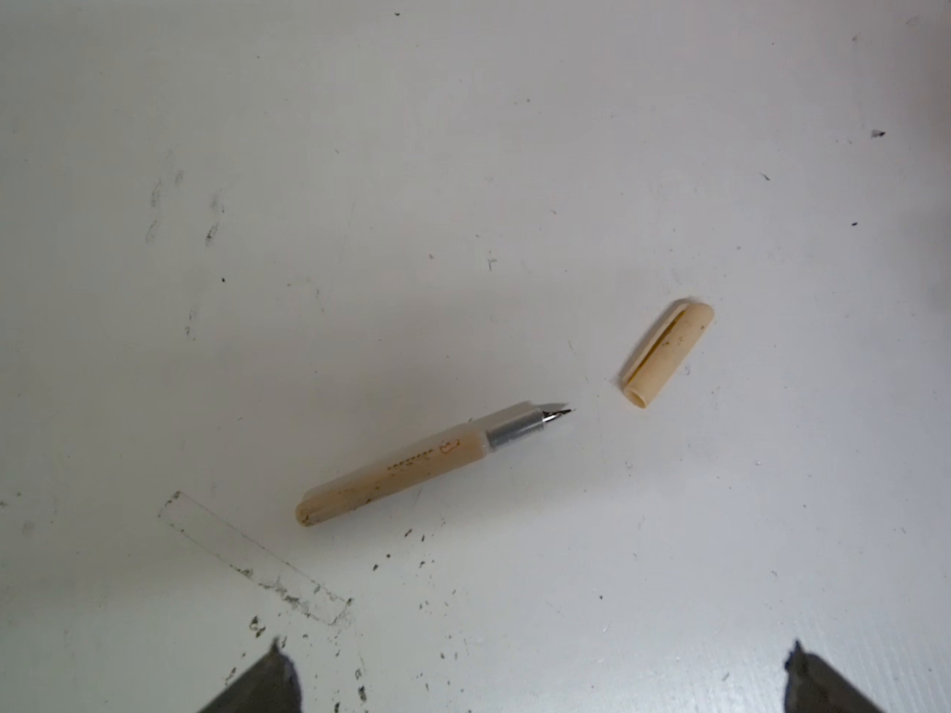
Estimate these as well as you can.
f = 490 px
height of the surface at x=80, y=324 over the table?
It's 0.000 meters up.
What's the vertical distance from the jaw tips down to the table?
The tips are 0.123 meters up.
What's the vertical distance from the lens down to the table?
The camera is at 0.224 meters.
